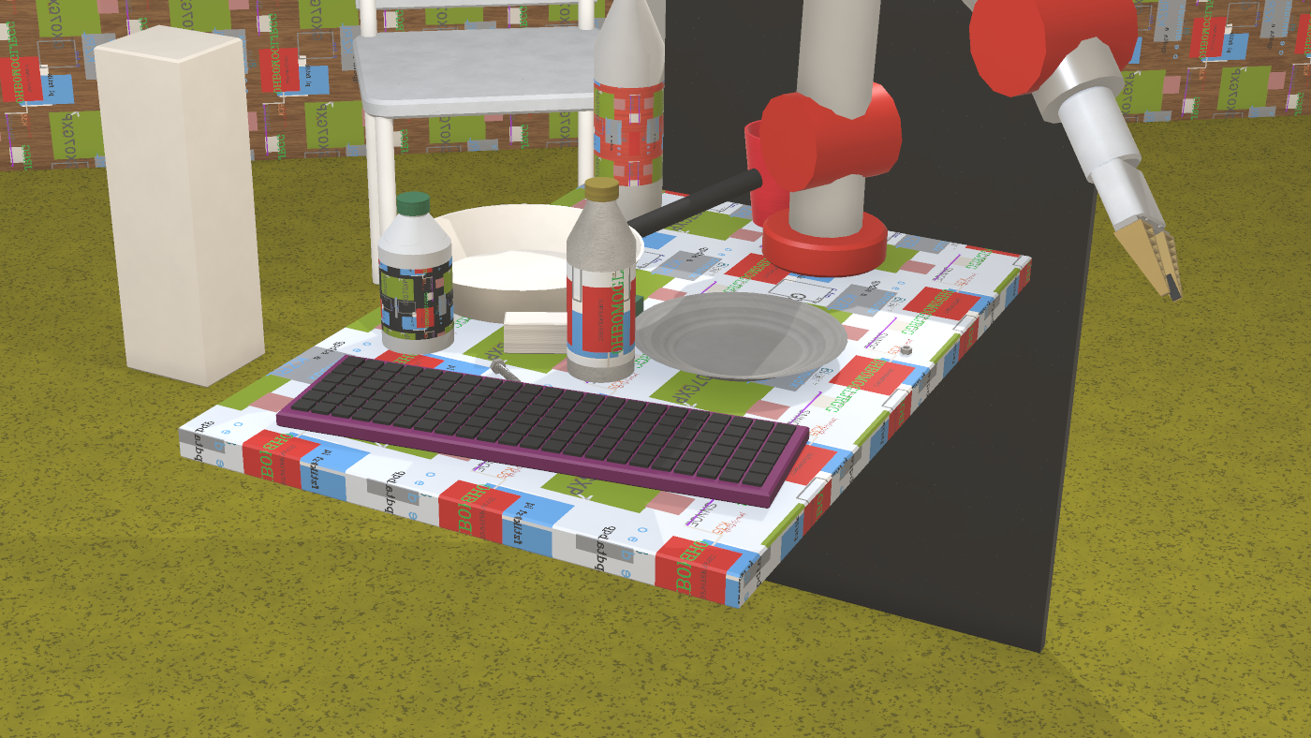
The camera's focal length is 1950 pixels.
Q1. Are the camera and the plate seen at x=739, y=335 separated by more than 90 cm?
A1. Yes.

Q2. Are the camera and the block seen at x=535, y=332 separated by more than 100 cm?
A2. Yes.

Q3. Are the camera and the bottle seen at x=600, y=288 separated by more than 260 cm?
A3. No.

Q4. Are the camera and point x=309, y=400 separated by more than 100 cm?
A4. Yes.

Q5. Are the camera and point x=126, y=258 separated by more than 500 cm?
A5. No.

